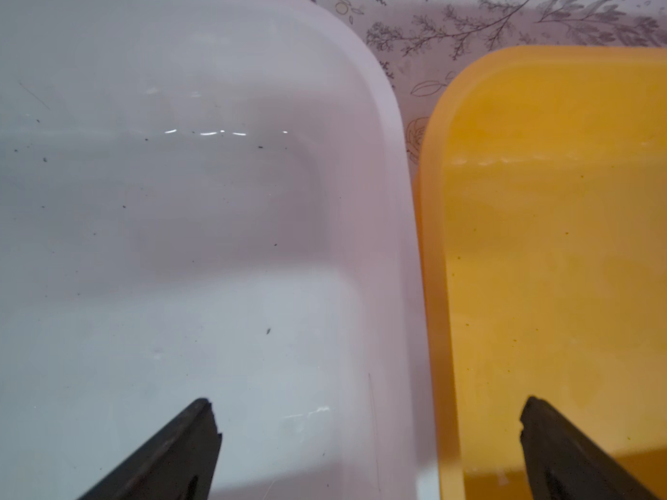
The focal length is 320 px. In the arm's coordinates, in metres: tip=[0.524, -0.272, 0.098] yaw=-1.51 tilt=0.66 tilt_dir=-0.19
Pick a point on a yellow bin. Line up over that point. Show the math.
Yellow bin: at (632, 180)
Where the gripper would land: (349, 354)
Offset right in the image ≈ 0.178 m
Offset up in the image ≈ 0.092 m
Image right, in the arm's axes = (cos(yaw), sin(yaw)) = (cos(-1.51), sin(-1.51)) = (0.061, -0.998)
Image up, in the arm's axes = (-sin(yaw), cos(yaw)) = (0.998, 0.061)
Move = offset right * image right + offset up * image up = 0.178 * (0.061, -0.998) + 0.092 * (0.998, 0.061) = (0.103, -0.172) m
Target = tip + move = (0.524, -0.272) + (0.103, -0.172) = (0.627, -0.444) m
Length of the move = sqrt(0.103^2 + (-0.172)^2) = 0.200 m
Lined up before moving (within 0.02 m)? 0.200 >= 0.02, so no
